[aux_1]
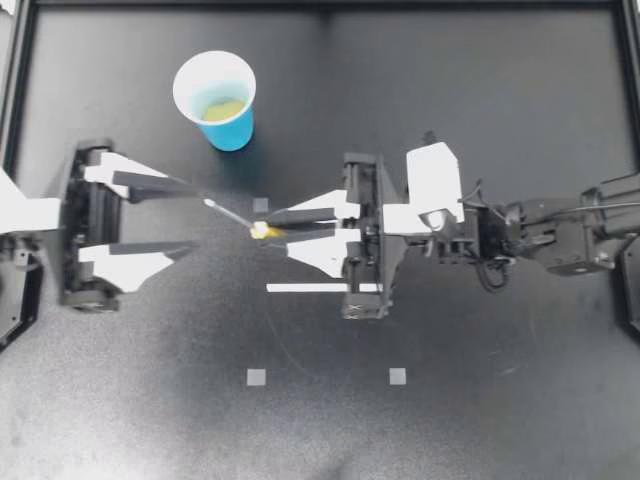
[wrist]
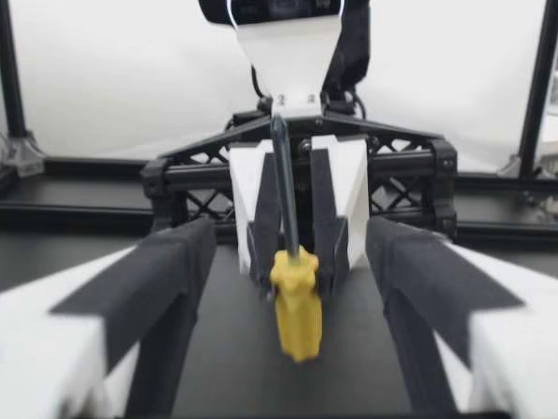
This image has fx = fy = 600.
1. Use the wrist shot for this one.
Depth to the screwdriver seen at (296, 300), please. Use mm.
around 176 mm
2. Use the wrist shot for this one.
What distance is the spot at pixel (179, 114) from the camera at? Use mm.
around 974 mm
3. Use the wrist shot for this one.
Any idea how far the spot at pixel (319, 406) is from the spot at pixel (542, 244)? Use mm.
around 380 mm
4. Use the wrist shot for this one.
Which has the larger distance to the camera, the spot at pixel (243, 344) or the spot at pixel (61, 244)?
the spot at pixel (61, 244)
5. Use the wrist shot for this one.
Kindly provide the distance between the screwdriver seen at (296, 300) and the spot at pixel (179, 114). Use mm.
around 835 mm
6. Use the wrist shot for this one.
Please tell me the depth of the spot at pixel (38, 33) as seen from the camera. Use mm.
around 860 mm
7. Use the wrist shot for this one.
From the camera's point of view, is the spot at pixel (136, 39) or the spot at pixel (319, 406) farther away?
the spot at pixel (136, 39)
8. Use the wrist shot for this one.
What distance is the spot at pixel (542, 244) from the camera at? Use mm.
around 689 mm
